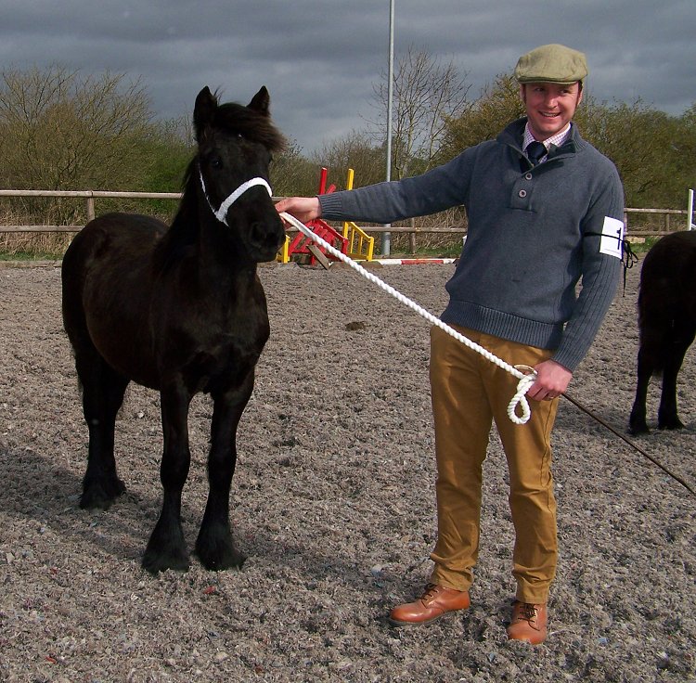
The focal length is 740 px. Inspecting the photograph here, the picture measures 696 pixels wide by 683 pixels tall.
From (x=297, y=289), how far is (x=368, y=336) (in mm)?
3149

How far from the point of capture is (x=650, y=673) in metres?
2.53

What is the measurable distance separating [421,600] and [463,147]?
2252 centimetres

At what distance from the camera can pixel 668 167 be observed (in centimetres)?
2636

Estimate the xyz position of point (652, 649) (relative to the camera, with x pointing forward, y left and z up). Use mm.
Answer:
(2678, -1099, -1109)

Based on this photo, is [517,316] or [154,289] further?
[154,289]

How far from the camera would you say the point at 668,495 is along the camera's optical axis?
4.20 m

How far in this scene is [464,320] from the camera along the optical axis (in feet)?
8.92

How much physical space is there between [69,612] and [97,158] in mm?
15552

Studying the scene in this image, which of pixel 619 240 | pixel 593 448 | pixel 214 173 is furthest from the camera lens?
pixel 593 448

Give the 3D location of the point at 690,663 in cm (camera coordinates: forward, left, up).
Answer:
(257, -119, -112)

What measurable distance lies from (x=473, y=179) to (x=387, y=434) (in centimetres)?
270

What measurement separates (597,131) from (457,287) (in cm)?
2470

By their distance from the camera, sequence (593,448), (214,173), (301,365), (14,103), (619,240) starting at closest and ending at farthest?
(619,240) < (214,173) < (593,448) < (301,365) < (14,103)

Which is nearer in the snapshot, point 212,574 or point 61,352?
point 212,574

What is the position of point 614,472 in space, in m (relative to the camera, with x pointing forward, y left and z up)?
(4.54, -1.63, -0.80)

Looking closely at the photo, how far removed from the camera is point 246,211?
2908 mm

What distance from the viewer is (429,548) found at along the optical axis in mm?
3488

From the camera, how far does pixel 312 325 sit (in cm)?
858

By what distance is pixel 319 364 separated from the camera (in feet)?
22.6

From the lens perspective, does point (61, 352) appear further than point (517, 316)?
Yes

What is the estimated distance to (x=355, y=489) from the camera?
4211 mm

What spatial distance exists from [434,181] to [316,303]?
712cm
